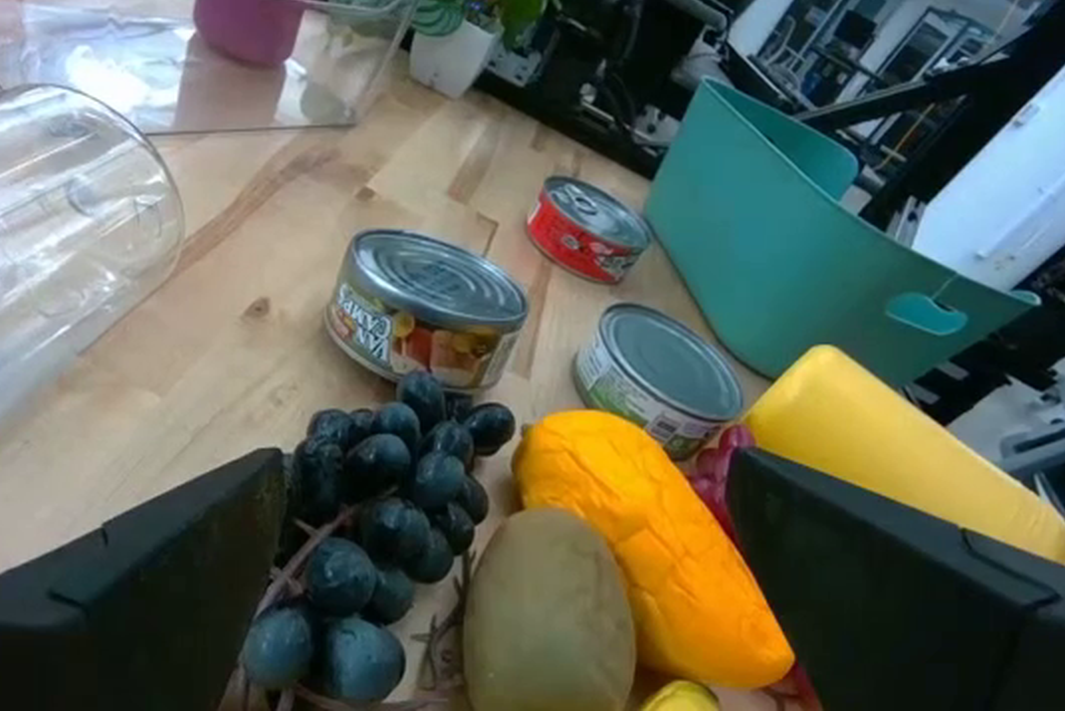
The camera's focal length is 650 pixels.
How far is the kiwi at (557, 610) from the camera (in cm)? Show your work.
Actual size ≈ 4.7 cm
Opposite edges: (466, 610), (630, 610)
Size in the image = 630 - 466 = 164 px
Depth = focal length * actual size / size in the image = 650 * 4.7 / 164 = 18.6 cm
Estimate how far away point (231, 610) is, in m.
0.086
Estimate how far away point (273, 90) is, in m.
0.446
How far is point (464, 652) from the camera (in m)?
0.185
